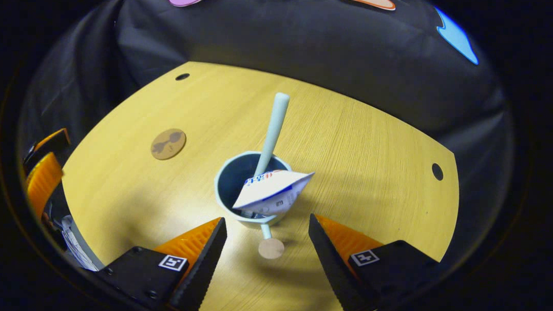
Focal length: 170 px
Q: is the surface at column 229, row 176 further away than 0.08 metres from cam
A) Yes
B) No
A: A) Yes
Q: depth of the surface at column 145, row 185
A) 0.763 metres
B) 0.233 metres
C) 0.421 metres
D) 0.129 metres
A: B) 0.233 metres
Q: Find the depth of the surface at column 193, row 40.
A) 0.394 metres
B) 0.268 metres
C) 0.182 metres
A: A) 0.394 metres
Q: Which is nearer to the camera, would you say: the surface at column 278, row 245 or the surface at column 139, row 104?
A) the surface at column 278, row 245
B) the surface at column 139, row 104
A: A) the surface at column 278, row 245
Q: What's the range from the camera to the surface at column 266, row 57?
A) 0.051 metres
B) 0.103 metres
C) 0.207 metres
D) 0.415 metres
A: D) 0.415 metres
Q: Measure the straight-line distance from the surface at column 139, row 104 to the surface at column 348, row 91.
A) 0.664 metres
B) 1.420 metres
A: A) 0.664 metres
